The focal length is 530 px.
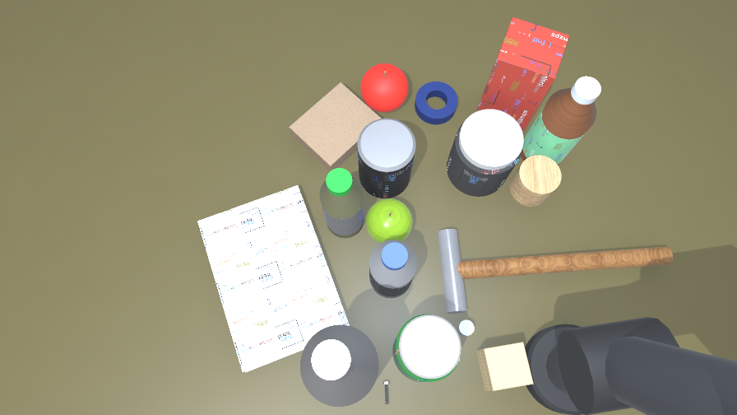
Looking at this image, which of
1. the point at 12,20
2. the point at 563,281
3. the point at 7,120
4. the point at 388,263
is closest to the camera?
the point at 388,263

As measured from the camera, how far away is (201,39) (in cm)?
85.0

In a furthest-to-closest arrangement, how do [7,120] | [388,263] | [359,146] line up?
[7,120] → [359,146] → [388,263]

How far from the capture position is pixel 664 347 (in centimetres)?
44.8

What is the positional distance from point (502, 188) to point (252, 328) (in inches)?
15.67

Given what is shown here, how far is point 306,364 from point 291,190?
0.309 metres

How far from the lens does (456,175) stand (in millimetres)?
731

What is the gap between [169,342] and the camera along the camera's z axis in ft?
2.305

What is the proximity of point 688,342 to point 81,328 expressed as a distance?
80.0 centimetres

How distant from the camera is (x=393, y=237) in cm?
70.0

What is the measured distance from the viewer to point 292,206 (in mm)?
743

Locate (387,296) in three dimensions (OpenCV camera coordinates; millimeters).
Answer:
(26, 119, 710)

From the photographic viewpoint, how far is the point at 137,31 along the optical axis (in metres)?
0.855

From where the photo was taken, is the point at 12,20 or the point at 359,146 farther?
the point at 12,20

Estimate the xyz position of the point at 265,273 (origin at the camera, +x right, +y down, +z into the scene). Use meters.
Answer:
(-0.138, 0.089, 0.713)

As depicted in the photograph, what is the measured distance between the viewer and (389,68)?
0.759 meters

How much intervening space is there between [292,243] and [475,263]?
0.814 feet

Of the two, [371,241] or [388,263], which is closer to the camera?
[388,263]

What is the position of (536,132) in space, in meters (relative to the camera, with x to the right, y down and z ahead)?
(0.224, -0.099, 0.710)

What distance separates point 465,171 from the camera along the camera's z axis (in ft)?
2.290

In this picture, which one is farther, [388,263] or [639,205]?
[639,205]

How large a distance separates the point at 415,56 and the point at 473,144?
23.8cm

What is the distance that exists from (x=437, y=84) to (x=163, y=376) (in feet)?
1.827
